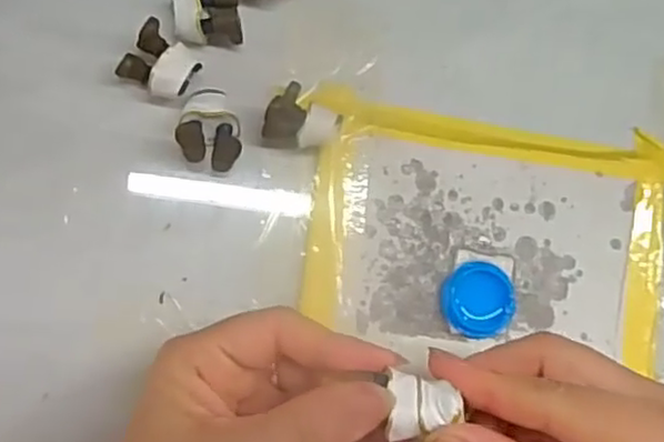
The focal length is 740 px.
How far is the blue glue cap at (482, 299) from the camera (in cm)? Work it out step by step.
Edge pixels: (477, 259), (477, 339)
Actual span: about 3.2 cm
Span in the image = 339 - 259 = 80 px
Depth = focal length * actual span / span in the image = 740 * 3.2 / 80 = 29.6 cm
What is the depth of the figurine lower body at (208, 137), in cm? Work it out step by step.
Edge pixels: (214, 89), (214, 173)
Actual span: about 3.3 cm
Span in the image = 173 - 89 = 84 px
Depth = focal length * actual span / span in the image = 740 * 3.3 / 84 = 29.1 cm
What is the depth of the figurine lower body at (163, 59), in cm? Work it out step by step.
Edge pixels: (138, 31), (199, 71)
Actual span: about 2.8 cm
Span in the image = sqrt((199 - 138)^2 + (71 - 31)^2) = 73 px
Depth = focal length * actual span / span in the image = 740 * 2.8 / 73 = 28.4 cm
